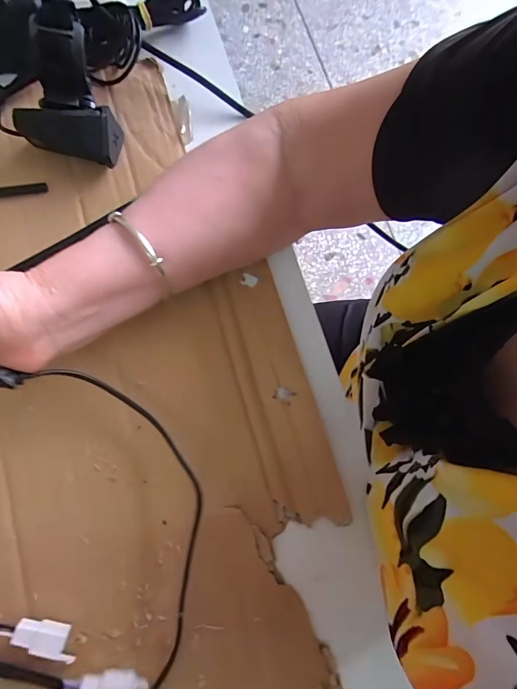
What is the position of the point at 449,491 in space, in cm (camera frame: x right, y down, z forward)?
(9.7, 7.5, 19.4)

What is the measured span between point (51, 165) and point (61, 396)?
0.19 m

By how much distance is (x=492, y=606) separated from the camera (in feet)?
0.49

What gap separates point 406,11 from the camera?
1389 millimetres

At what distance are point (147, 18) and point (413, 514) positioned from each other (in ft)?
1.41

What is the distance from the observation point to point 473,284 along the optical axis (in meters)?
0.22

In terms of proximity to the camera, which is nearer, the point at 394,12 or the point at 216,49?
the point at 216,49

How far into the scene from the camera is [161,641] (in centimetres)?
24.0

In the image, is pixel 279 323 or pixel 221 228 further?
pixel 279 323

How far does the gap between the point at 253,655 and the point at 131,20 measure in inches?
19.16

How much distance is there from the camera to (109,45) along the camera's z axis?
1.125 ft

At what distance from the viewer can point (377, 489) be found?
0.784 ft

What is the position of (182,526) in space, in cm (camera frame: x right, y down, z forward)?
(-5.1, 12.3, 25.5)

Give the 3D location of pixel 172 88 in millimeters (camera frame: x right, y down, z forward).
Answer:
(-77, -230, 344)

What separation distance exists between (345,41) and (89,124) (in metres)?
1.44

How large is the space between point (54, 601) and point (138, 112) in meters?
0.38

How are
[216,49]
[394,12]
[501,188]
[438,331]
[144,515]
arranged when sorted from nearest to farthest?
[501,188] < [438,331] < [144,515] < [216,49] < [394,12]

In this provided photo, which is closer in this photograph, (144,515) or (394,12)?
(144,515)

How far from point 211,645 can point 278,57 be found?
1588 mm

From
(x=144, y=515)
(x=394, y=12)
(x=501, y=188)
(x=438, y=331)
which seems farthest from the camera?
(x=394, y=12)

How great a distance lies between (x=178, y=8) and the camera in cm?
33.7

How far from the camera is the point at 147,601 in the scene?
0.808 feet

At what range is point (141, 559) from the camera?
0.25 meters
